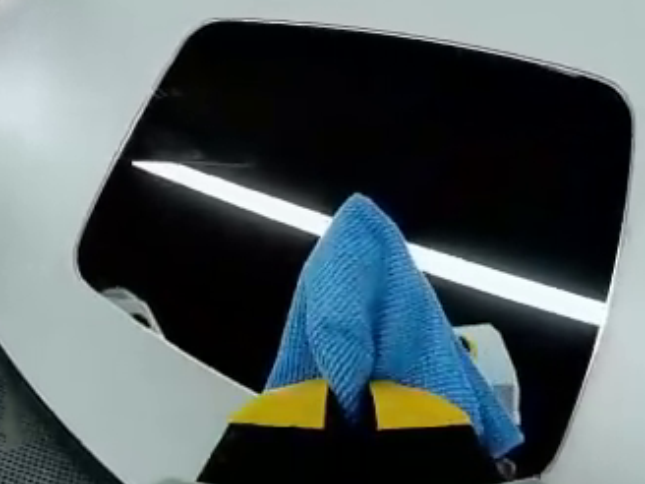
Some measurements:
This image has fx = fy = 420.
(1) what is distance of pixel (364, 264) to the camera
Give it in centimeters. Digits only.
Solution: 11.5
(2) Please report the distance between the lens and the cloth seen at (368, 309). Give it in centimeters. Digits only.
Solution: 11.0
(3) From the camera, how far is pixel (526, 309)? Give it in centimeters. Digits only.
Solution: 12.3
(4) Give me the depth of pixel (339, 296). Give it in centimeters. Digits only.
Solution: 11.1
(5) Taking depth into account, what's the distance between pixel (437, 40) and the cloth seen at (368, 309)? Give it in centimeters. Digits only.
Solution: 12.6
